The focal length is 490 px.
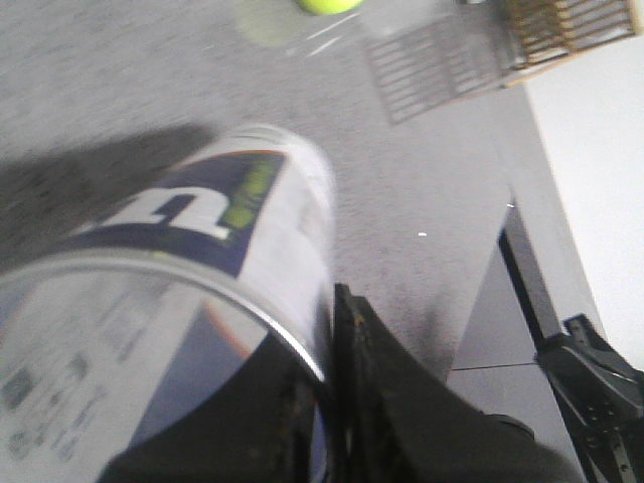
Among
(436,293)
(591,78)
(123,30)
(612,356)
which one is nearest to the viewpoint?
(123,30)

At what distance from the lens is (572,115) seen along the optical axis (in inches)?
43.70

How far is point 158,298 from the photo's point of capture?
0.166m

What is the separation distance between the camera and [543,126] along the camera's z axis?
44.95 inches

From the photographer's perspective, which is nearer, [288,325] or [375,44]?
[288,325]

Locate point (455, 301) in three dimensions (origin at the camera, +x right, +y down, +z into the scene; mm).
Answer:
(142, 88, 529)

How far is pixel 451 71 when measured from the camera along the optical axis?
2.286 feet

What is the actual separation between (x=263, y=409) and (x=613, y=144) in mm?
1221

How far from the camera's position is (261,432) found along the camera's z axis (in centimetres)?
6.4

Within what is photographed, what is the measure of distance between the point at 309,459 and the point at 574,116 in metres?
1.200

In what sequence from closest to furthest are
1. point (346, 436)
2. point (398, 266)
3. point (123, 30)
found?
1. point (346, 436)
2. point (123, 30)
3. point (398, 266)

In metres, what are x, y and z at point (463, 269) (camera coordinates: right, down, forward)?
(0.162, 0.058, 0.570)

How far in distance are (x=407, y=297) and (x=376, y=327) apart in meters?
0.345

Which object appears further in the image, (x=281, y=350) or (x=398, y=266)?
(x=398, y=266)

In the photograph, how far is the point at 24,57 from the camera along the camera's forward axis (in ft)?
0.682

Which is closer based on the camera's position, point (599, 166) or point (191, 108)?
point (191, 108)

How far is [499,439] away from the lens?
6.4cm

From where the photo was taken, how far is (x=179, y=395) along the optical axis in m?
0.152

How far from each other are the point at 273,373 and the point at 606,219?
49.19 inches

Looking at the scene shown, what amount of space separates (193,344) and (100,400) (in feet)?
0.114

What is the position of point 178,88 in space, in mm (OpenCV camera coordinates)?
(-80, -73, 275)

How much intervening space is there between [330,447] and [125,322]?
8.6 cm

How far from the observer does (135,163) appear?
24.1 centimetres
